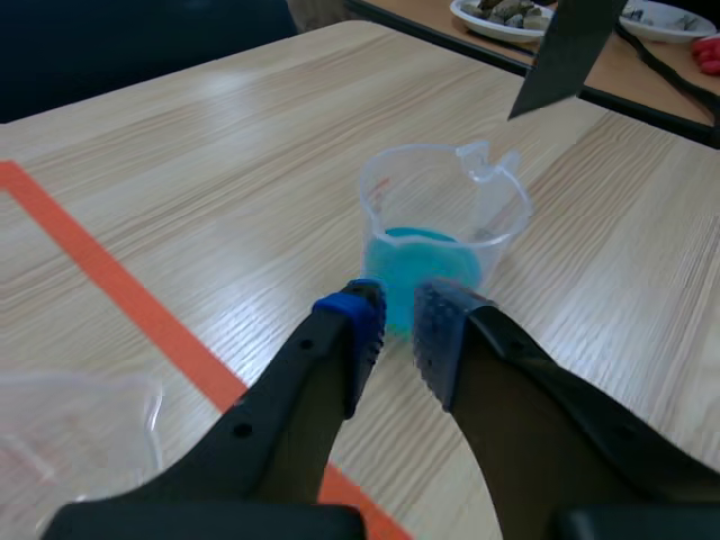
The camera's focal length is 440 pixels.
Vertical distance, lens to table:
232 millimeters.
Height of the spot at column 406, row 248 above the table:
68 millimeters.
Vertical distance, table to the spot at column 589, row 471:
168 millimeters.
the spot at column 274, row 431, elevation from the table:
167 millimeters.
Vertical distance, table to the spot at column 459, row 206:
50 millimeters.
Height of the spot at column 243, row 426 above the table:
166 millimeters.
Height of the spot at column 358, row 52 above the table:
0 millimeters.
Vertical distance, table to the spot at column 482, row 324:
155 millimeters.
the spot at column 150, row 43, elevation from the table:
19 millimeters.
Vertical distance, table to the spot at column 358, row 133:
0 millimeters.
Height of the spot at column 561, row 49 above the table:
181 millimeters.
